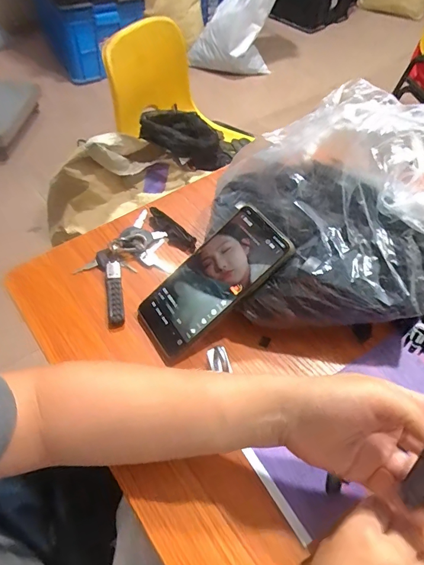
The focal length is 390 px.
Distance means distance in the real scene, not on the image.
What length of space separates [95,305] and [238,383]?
0.703 ft

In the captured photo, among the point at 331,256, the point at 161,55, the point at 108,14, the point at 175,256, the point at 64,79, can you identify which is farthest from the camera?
the point at 64,79

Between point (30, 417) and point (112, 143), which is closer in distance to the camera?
point (30, 417)

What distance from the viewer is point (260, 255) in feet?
1.264

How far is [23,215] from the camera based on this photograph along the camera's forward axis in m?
1.561

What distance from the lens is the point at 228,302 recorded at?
0.386m

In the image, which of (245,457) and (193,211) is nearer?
(245,457)

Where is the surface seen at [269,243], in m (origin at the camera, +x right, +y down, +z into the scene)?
(0.056, -0.038, 0.384)

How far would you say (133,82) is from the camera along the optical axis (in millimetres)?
1032

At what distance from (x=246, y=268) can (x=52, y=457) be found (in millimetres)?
235

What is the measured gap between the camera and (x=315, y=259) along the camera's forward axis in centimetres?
36.9

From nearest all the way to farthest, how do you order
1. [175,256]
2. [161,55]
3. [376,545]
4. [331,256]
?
[376,545], [331,256], [175,256], [161,55]

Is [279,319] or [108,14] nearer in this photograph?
[279,319]

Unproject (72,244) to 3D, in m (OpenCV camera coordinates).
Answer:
(-0.169, -0.046, 0.473)

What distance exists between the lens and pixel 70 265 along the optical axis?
18.16 inches

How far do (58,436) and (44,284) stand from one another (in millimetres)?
213

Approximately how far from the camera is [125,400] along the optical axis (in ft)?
0.968

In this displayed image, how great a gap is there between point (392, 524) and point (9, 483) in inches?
16.08

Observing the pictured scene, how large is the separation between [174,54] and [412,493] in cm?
116.4

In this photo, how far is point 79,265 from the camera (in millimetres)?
462

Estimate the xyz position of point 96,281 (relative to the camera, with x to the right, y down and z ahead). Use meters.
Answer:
(-0.134, -0.002, 0.455)

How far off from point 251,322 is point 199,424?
5.53 inches

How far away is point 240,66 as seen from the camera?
6.403 ft
